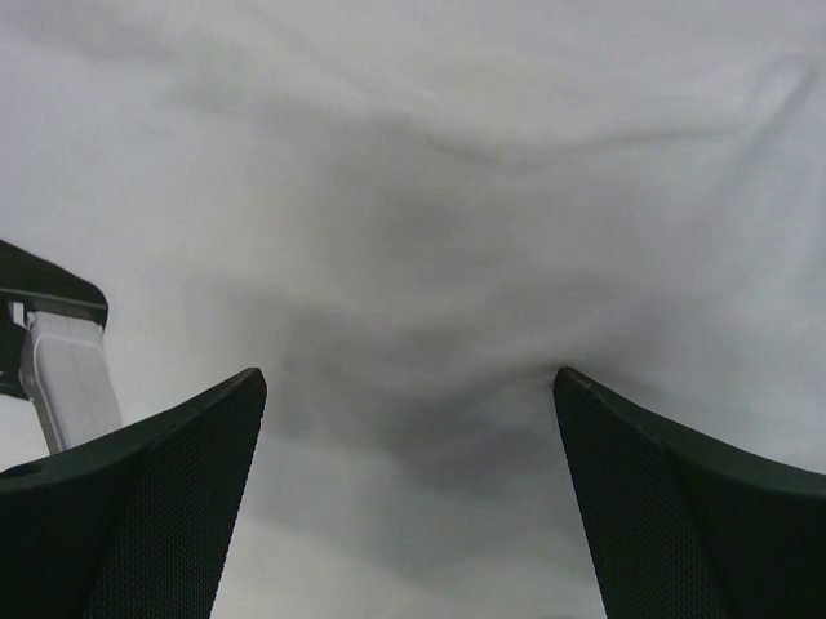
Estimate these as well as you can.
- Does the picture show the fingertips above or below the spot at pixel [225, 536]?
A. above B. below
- A
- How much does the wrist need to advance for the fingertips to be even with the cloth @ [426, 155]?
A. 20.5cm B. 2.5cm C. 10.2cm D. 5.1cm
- D
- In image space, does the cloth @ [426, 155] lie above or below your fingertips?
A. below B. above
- B
